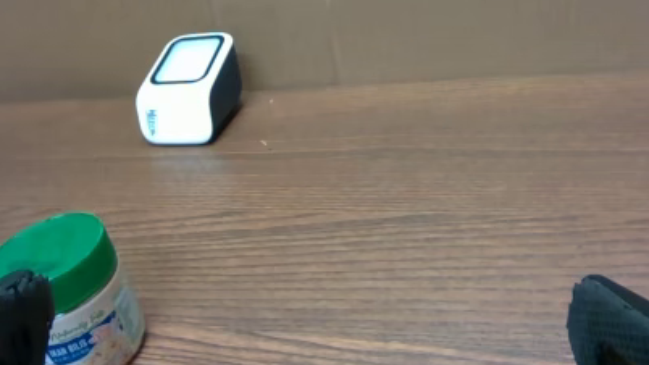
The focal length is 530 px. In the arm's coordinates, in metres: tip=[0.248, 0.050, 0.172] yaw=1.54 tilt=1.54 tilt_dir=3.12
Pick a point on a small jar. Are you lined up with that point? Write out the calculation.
Small jar: at (62, 247)
Going straight down, the gripper lands: below the picture
Offset right in the picture ~ -0.166 m
Offset up in the picture ~ 0.159 m
Picture right, in the arm's axes = (cos(yaw), sin(yaw)) = (cos(1.54), sin(1.54)) = (0.031, 1.000)
Picture up, in the arm's axes = (-sin(yaw), cos(yaw)) = (-1.000, 0.031)
Move = offset right * picture right + offset up * picture up = -0.166 * (0.031, 1.000) + 0.159 * (-1.000, 0.031) = (-0.164, -0.161) m
Target = tip + move = (0.248, 0.050) + (-0.164, -0.161) = (0.084, -0.111) m
Length of the move = sqrt((-0.164)**2 + (-0.161)**2) = 0.230 m
Lined up (within 0.02 m)? 0.230 >= 0.02, so no
